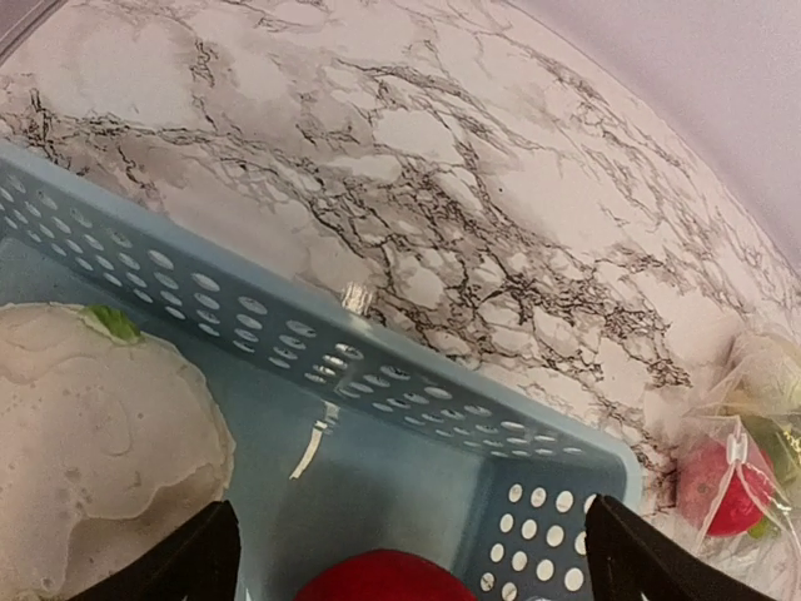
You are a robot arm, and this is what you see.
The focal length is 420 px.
lateral gap to the blue basket located at (x=441, y=466): right by 1.4cm
TCP to the blue basket located at (x=441, y=466) along tool axis: 8.1cm
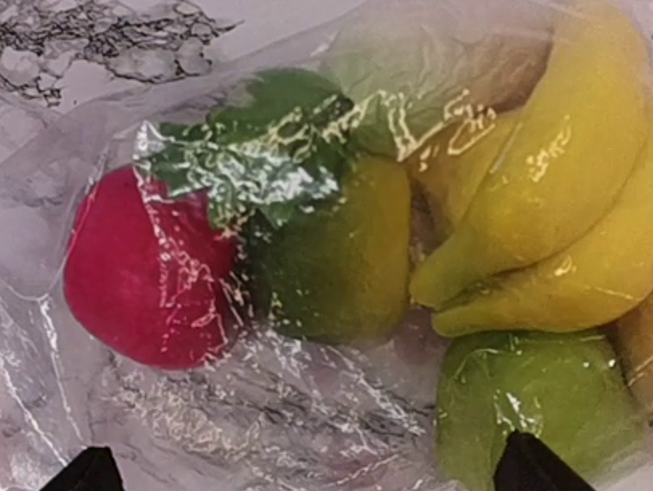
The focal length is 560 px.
lateral gap to the banana located at (x=562, y=168): right by 6.5cm
TCP to the banana located at (x=562, y=168) along tool axis: 5.9cm
